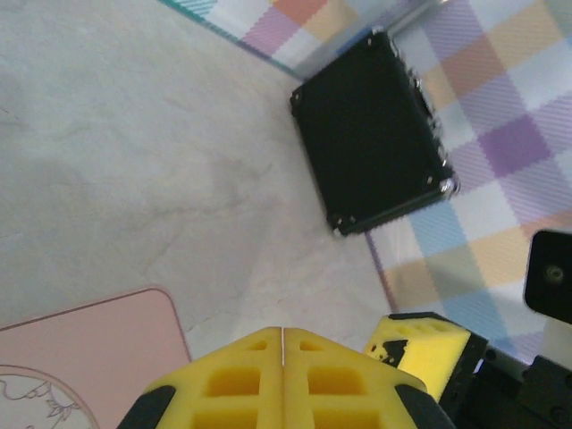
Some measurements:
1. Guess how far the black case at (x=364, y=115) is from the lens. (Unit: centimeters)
Roughly 57.2 centimetres.
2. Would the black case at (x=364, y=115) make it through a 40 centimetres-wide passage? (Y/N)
Y.
